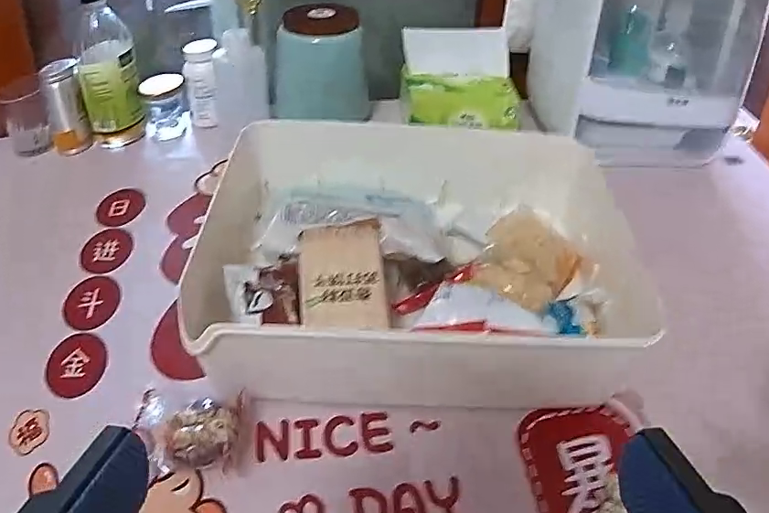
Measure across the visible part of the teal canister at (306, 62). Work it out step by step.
Real size: about 9.8 cm
Edges: (274, 62), (363, 62)
Size in the image = 363 - 274 = 89 px
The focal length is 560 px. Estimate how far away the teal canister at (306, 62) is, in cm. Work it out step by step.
Depth = focal length * real size / size in the image = 560 * 9.8 / 89 = 61.7 cm
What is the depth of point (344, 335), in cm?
31.7
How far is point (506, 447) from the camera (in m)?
0.36
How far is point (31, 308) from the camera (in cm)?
43.1
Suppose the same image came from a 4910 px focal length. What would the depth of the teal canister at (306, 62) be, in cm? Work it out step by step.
Depth = focal length * real size / size in the image = 4910 * 9.8 / 89 = 540.7 cm
